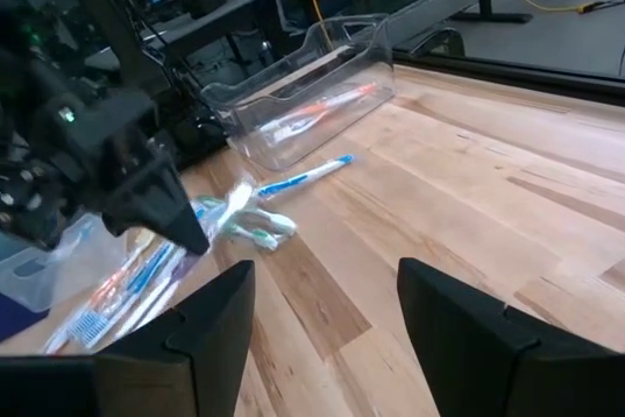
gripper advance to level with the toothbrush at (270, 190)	13.2in
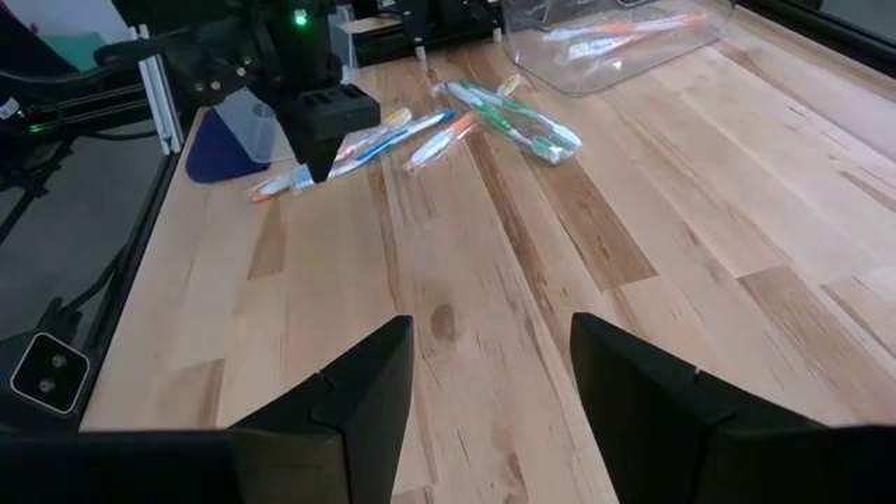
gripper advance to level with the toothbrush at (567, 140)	13.1in
